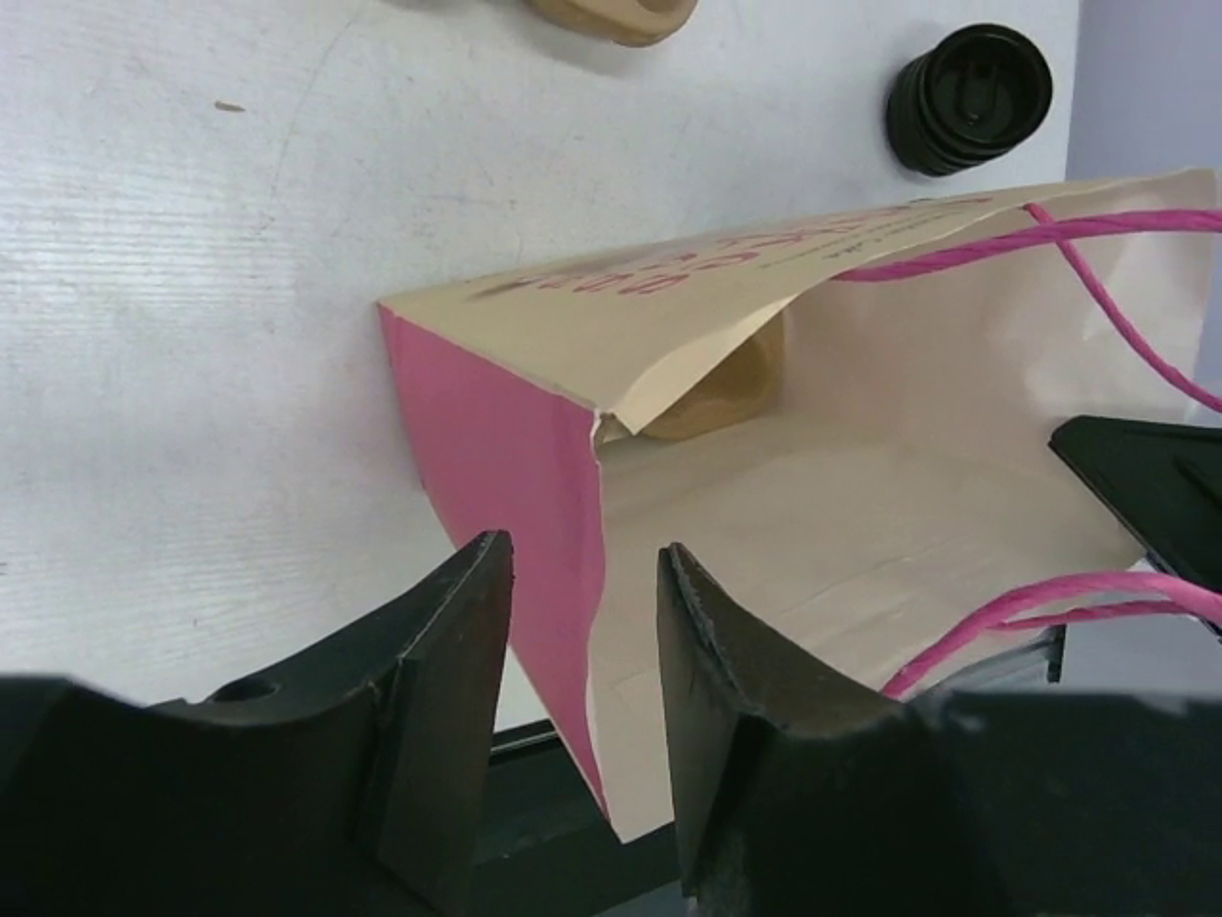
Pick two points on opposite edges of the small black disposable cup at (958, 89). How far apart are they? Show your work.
Actual size: about 8.7 cm
Edges: (932, 50), (1001, 153)
Apparent size = sqrt((1001 - 932)^2 + (153 - 50)^2) = 124 px
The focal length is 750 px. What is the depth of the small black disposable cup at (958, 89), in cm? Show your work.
Distance = focal length * actual size / apparent size = 750 * 8.7 / 124 = 52.6 cm
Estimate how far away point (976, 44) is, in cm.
51.6
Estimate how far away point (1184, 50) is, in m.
0.66
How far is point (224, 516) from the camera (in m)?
0.37
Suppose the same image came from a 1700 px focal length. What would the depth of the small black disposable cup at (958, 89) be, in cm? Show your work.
Distance = focal length * actual size / apparent size = 1700 * 8.7 / 124 = 119.3 cm
